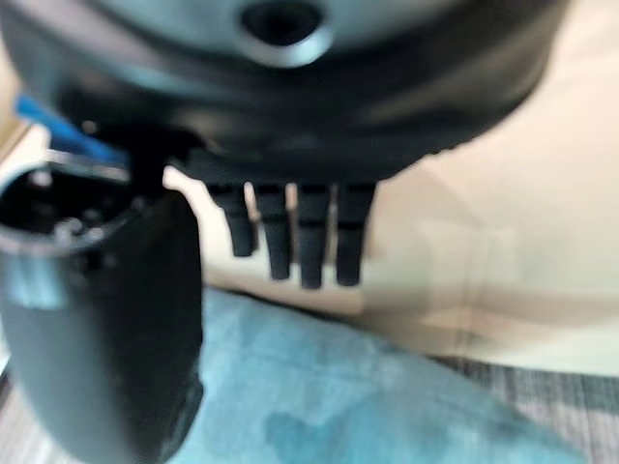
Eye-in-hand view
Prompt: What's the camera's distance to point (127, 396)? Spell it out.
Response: Three inches

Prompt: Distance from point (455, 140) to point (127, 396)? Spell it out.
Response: Four inches

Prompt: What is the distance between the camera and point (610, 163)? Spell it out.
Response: Four inches

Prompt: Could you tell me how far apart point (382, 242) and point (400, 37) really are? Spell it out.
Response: Five inches

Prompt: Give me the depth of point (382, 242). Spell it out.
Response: Six inches

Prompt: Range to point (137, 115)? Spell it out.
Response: Two inches

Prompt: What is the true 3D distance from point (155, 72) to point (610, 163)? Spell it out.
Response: Six inches

